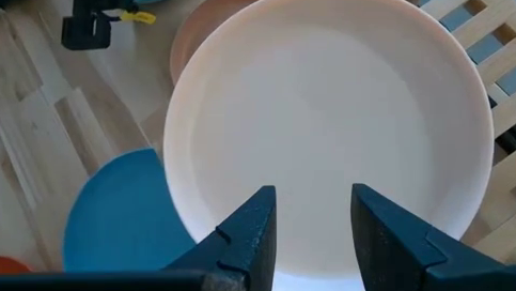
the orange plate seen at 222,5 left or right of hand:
left
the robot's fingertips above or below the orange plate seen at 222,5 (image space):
below
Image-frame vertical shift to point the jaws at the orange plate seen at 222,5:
up
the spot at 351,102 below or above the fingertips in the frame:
above
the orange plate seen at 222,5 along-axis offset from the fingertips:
15 inches
